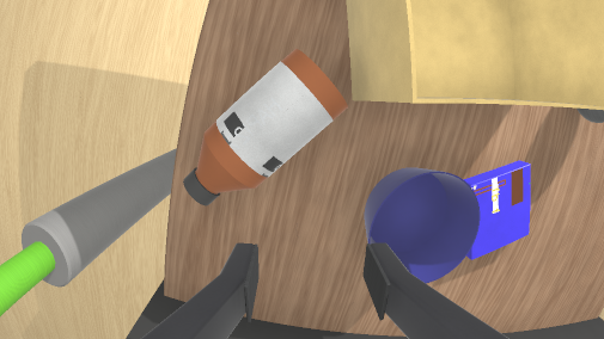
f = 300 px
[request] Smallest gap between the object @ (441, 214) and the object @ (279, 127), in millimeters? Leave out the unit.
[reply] 69
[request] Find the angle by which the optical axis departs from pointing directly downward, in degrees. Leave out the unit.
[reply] 13
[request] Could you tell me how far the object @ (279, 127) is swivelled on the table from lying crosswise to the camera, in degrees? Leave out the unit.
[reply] 41
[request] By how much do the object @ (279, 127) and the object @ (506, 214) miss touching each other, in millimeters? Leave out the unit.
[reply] 143
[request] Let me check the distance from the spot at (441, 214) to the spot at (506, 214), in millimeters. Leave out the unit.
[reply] 76
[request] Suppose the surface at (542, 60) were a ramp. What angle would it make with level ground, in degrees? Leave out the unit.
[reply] 90
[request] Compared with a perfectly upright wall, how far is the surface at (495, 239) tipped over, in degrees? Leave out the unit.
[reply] 90
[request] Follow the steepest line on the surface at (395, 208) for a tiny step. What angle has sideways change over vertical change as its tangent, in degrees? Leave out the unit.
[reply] 90
